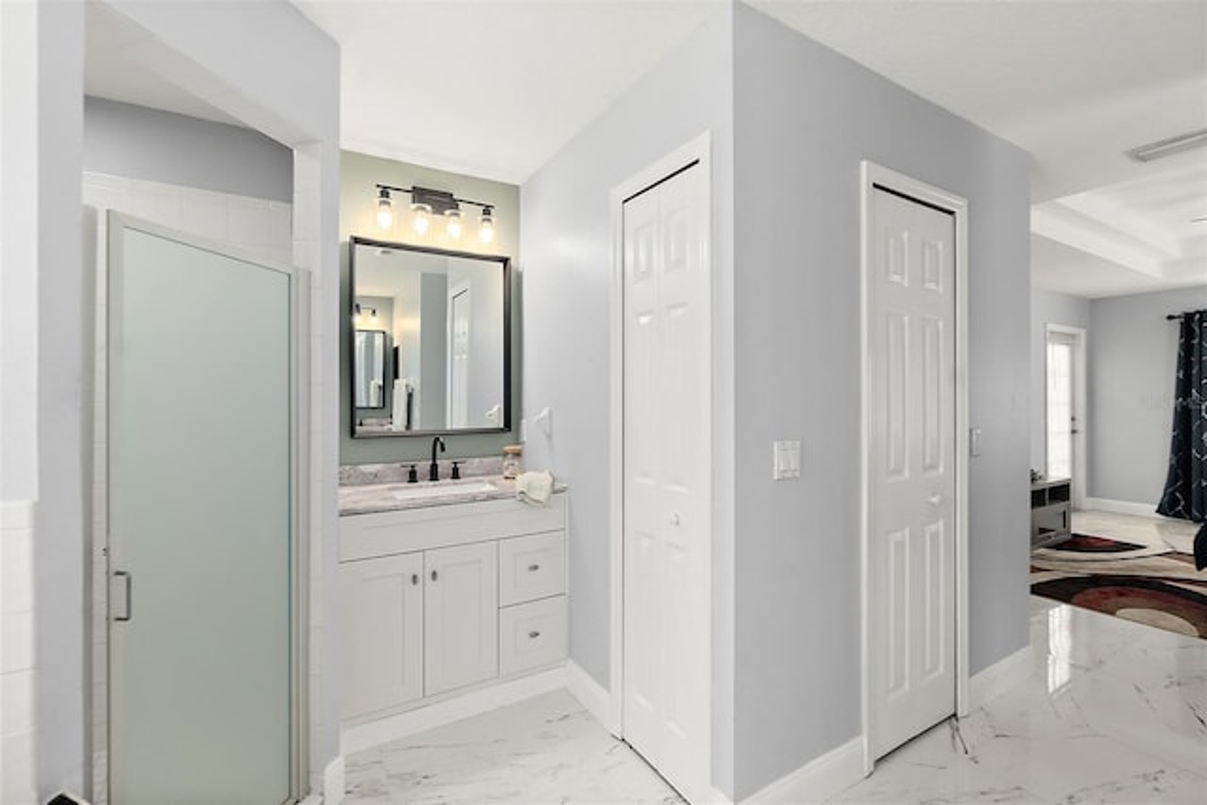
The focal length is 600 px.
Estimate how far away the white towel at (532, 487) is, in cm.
265.0
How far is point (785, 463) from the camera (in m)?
1.896
